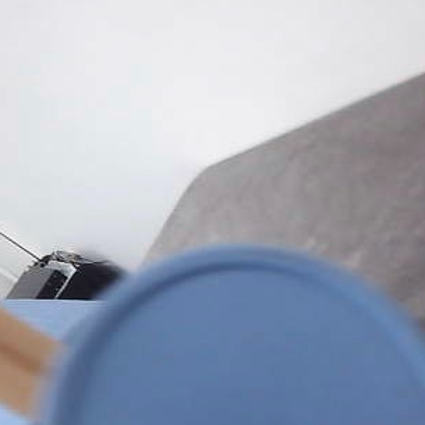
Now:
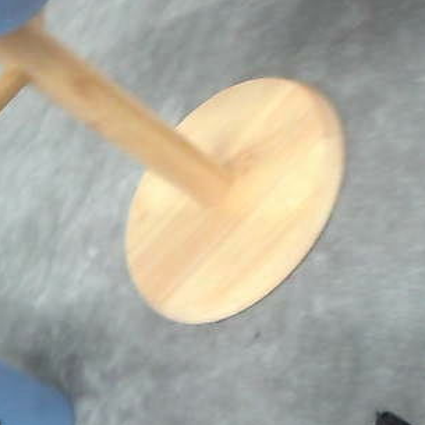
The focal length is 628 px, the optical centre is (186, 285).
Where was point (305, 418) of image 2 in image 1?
out of view
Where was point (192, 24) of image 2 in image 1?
out of view
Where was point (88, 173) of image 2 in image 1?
out of view
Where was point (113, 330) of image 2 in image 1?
out of view
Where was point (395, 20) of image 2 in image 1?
out of view
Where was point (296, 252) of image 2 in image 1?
out of view
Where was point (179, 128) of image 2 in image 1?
out of view
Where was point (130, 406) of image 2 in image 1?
out of view
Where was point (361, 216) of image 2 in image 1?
out of view
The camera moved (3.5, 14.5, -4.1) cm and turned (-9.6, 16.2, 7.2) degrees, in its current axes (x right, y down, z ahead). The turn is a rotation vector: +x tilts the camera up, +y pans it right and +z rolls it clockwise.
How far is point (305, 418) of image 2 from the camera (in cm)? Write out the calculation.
Same point in image 1: out of view, so can't triangulate
Depth ~ 26.9 cm
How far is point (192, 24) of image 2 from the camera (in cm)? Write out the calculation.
Same point in image 1: out of view, so can't triangulate
Depth ~ 46.3 cm
